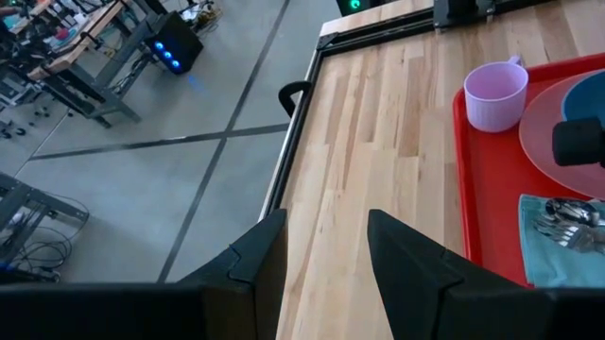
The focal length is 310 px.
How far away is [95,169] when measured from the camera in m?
3.080

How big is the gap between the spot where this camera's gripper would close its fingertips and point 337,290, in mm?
433

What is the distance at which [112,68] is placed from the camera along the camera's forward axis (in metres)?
2.987

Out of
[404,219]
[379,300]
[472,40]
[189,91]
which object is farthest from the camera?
[189,91]

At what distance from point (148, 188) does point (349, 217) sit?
235.5cm

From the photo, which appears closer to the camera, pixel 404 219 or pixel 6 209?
pixel 404 219

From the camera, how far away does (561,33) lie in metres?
0.587

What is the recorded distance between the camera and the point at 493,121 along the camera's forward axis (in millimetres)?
493

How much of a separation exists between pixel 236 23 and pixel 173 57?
0.888 metres

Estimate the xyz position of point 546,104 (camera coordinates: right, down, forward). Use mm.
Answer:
(403, -114, 503)

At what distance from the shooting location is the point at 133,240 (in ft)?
7.245

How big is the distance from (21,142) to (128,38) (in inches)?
115.92

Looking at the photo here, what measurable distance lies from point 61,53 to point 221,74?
1.367 m

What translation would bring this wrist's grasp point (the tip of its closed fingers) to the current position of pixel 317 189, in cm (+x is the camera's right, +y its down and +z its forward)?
(1.6, 1.6, 52.8)

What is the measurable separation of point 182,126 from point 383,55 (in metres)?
2.429

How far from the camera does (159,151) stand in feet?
9.026

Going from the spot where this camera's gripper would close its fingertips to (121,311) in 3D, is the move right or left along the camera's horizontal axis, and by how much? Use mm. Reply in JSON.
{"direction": "left", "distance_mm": 32}

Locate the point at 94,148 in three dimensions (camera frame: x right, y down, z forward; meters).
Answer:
(-2.349, -0.267, 3.378)

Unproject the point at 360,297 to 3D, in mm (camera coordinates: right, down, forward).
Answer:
(88, 197, 482)

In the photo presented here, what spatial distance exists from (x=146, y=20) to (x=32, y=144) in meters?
2.680

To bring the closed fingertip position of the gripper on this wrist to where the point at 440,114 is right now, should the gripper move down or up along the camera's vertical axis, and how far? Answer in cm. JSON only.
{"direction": "up", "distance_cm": 13.5}

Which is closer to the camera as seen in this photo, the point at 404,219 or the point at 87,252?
the point at 404,219

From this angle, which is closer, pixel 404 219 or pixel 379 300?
pixel 379 300

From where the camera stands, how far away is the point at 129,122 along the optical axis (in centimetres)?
337.4

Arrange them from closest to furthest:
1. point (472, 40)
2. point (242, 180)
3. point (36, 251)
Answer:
point (472, 40) < point (242, 180) < point (36, 251)

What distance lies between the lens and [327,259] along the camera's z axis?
21.38 inches

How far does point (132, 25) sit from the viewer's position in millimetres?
3282
